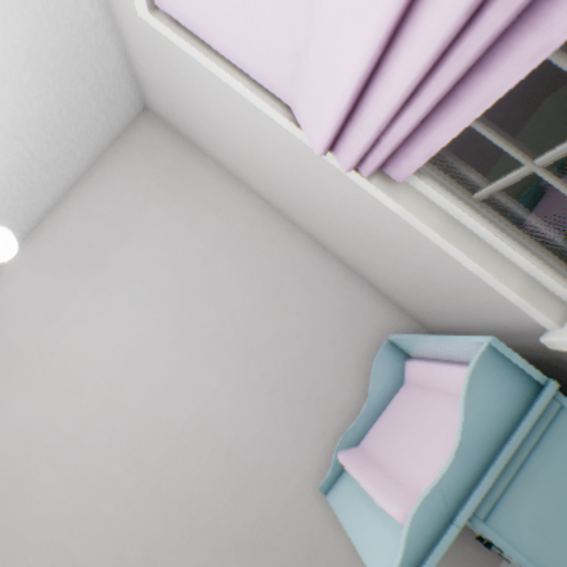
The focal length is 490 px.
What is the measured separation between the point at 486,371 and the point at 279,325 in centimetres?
102

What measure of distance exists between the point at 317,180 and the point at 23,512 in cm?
180

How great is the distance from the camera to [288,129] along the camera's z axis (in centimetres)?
141

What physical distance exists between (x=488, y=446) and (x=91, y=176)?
1.86 metres

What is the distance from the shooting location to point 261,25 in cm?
110

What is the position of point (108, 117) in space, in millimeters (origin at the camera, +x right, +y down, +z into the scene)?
(-755, -715, 1980)

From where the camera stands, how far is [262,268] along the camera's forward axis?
7.29 ft

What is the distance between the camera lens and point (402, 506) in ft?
4.49

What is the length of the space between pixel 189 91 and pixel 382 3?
1.09 m

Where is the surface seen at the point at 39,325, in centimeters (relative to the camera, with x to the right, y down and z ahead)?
(-109, 18, 208)

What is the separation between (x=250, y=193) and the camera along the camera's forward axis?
2.25 m

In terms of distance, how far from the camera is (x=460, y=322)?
1883mm

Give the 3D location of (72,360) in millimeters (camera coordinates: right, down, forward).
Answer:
(-928, 334, 2085)

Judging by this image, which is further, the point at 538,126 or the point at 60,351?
the point at 538,126

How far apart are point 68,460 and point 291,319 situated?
44.3 inches

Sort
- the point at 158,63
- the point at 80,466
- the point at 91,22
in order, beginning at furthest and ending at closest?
the point at 80,466, the point at 158,63, the point at 91,22

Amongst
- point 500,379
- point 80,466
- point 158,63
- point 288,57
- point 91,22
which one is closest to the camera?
point 288,57

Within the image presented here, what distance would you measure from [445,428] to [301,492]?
2.80 ft

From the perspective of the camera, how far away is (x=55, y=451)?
204cm

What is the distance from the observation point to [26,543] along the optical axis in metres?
2.00

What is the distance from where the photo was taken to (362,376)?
7.31 ft

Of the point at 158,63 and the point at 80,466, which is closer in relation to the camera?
the point at 158,63

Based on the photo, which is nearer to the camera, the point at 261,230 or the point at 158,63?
the point at 158,63
